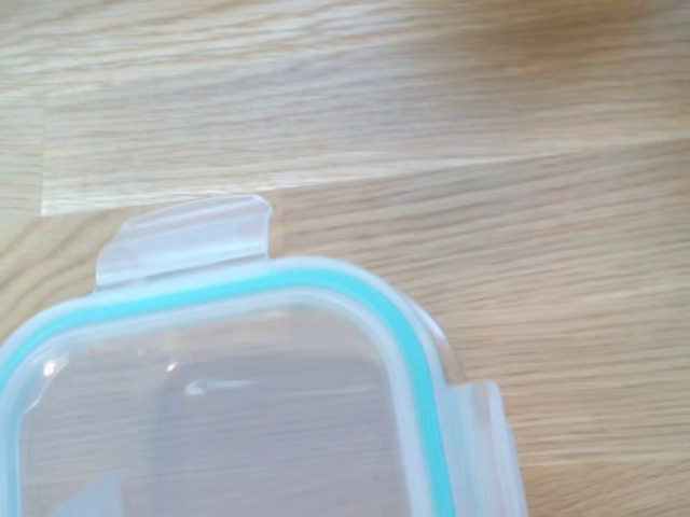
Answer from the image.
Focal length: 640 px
(1) Camera distance of the lid at pixel <217, 409>?
Solution: 22.8 centimeters
(2) Find out if the point at <27, 96> is farther than 20 centimeters from the camera
Solution: Yep
(3) How distant is the lid at pixel <217, 409> from the point at <623, 80>?
Solution: 18.1 centimeters
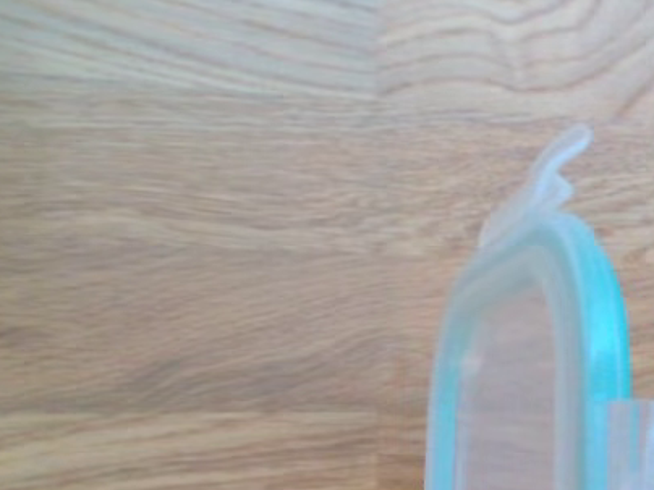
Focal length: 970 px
(4) Camera distance of the point at <326, 290>?
Solution: 30.8 centimeters
(5) Find out if the point at <572, 83> is farther than 20 centimeters from the camera
Solution: Yep
(6) How distant is the point at <572, 83> from the point at <476, 198>?
Solution: 5.5 centimeters
